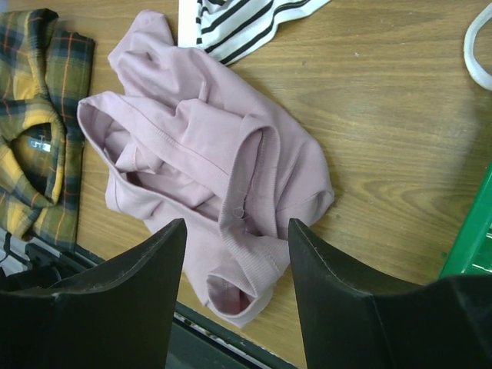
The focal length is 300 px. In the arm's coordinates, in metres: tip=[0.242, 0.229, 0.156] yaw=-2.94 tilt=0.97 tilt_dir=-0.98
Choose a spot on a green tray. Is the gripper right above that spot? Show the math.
Green tray: at (470, 255)
Spot straight below the gripper: (305, 209)
Gap right in the image ~ 0.105 m
Gap up in the image ~ -0.022 m
Image right, in the arm's axes = (cos(yaw), sin(yaw)) = (cos(-2.94), sin(-2.94)) = (-0.980, -0.200)
Image up, in the arm's axes = (-sin(yaw), cos(yaw)) = (0.200, -0.980)
Move = gap right * image right + gap up * image up = 0.105 * (-0.980, -0.200) + (-0.022) * (0.200, -0.980) = (-0.107, 0.001) m
New position = tip + move = (0.242, 0.229) + (-0.107, 0.001) = (0.135, 0.230) m
Length of the move = sqrt((-0.107)**2 + 0.001**2) = 0.107 m
Lined up (within 0.02 m)? 0.107 >= 0.02, so no
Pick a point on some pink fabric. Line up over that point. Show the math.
Pink fabric: at (195, 147)
Spot straight below the gripper: (305, 209)
Gap right in the image ~ -0.111 m
Gap up in the image ~ 0.056 m
Image right, in the arm's axes = (cos(yaw), sin(yaw)) = (cos(-2.94), sin(-2.94)) = (-0.980, -0.200)
Image up, in the arm's axes = (-sin(yaw), cos(yaw)) = (0.200, -0.980)
Move = gap right * image right + gap up * image up = -0.111 * (-0.980, -0.200) + 0.056 * (0.200, -0.980) = (0.120, -0.033) m
New position = tip + move = (0.242, 0.229) + (0.120, -0.033) = (0.362, 0.196) m
Length of the move = sqrt(0.120**2 + (-0.033)**2) = 0.124 m
Lined up before the move (within 0.02 m)? 0.124 >= 0.02, so no
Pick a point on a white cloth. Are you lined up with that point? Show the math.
White cloth: at (227, 28)
Spot straight below the gripper: (305, 209)
Gap right in the image ~ -0.075 m
Gap up in the image ~ 0.167 m
Image right, in the arm's axes = (cos(yaw), sin(yaw)) = (cos(-2.94), sin(-2.94)) = (-0.980, -0.200)
Image up, in the arm's axes = (-sin(yaw), cos(yaw)) = (0.200, -0.980)
Move = gap right * image right + gap up * image up = -0.075 * (-0.980, -0.200) + 0.167 * (0.200, -0.980) = (0.107, -0.149) m
New position = tip + move = (0.242, 0.229) + (0.107, -0.149) = (0.349, 0.080) m
Length of the move = sqrt(0.107**2 + (-0.149)**2) = 0.183 m
Lined up (within 0.02 m)? 0.183 >= 0.02, so no
